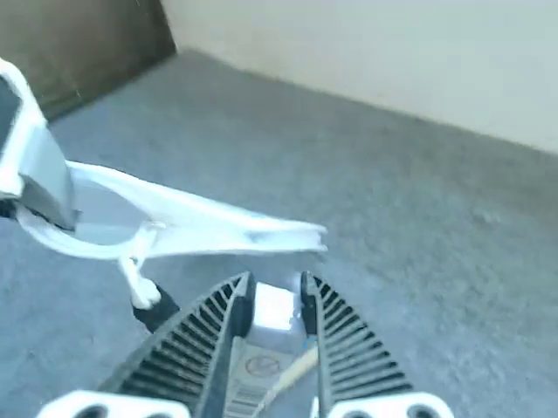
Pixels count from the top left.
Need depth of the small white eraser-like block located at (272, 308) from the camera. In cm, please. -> 12.5 cm
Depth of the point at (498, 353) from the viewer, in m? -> 0.268 m
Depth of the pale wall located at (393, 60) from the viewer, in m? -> 0.467 m
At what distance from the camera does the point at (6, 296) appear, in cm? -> 37.5 cm
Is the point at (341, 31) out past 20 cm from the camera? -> Yes
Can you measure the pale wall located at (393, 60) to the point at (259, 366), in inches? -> 16.9 in
